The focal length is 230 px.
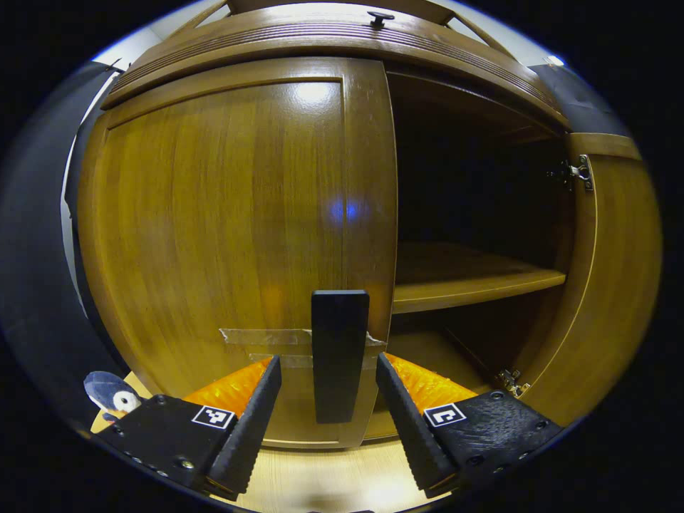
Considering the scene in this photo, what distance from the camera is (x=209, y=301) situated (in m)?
0.14

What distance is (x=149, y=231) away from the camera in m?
0.12

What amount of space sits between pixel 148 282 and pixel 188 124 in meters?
0.14

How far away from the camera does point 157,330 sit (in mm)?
136

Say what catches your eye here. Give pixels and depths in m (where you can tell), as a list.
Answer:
- shelf [470, 281]: 0.196 m
- small penguin toy [111, 395]

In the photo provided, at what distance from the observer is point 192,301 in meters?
0.14

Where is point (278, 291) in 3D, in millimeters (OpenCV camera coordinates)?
(-42, 27, 147)

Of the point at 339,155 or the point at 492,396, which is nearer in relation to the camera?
the point at 492,396

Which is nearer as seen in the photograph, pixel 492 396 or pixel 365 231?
pixel 492 396

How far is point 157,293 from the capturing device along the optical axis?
0.13m

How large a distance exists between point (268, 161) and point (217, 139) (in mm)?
41

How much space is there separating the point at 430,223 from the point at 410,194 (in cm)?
8.1

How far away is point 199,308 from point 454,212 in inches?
18.60

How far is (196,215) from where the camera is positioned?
124 millimetres

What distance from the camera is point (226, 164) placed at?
120 millimetres

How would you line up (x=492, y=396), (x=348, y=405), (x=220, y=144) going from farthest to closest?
1. (x=348, y=405)
2. (x=220, y=144)
3. (x=492, y=396)

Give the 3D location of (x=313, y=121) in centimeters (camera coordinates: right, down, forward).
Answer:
(-1.8, -10.0, 12.3)

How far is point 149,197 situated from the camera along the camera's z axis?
0.363 feet
